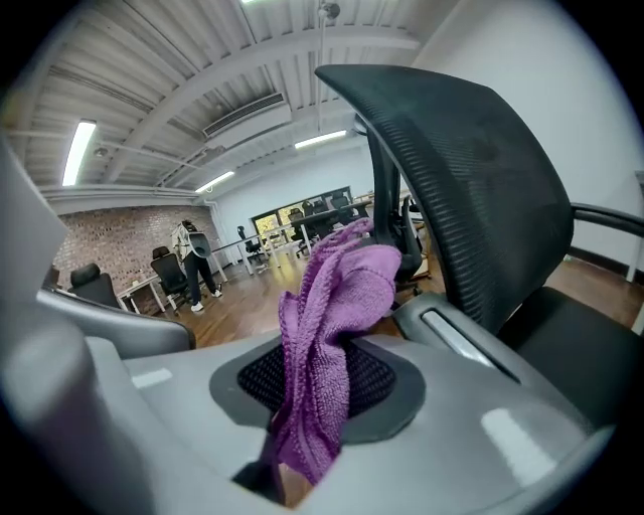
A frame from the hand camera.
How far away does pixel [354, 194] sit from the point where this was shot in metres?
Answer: 4.56 meters
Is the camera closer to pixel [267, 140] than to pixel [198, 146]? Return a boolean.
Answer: False
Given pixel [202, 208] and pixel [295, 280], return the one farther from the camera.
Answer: Pixel [202, 208]
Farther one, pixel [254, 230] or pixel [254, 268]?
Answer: Pixel [254, 230]
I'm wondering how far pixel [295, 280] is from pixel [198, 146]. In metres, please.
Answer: 3.32 meters
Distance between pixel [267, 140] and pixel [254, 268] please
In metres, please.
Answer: 3.17 meters
